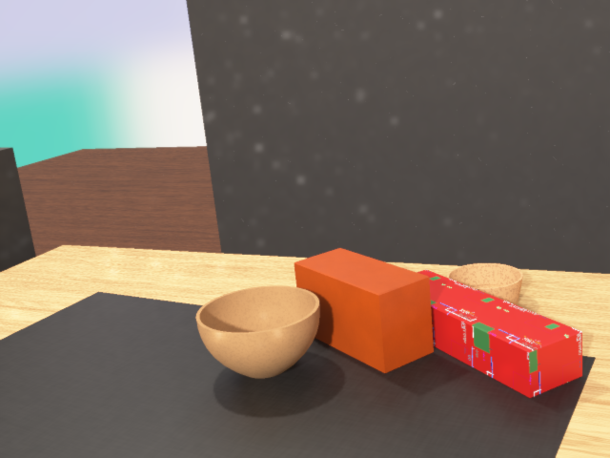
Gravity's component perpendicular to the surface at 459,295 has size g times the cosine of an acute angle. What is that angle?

0 deg

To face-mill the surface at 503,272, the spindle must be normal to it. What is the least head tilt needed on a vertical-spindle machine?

80 deg

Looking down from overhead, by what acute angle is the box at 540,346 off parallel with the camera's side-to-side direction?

62 deg

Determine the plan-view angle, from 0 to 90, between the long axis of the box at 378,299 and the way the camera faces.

33 deg

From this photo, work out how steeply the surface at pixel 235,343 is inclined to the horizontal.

85 deg

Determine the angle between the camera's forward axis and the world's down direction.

74 deg

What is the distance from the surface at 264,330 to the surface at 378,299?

7 centimeters

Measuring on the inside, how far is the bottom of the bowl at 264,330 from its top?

4 centimeters

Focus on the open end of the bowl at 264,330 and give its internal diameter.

8 centimeters

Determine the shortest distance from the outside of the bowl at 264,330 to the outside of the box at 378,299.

1 centimeter

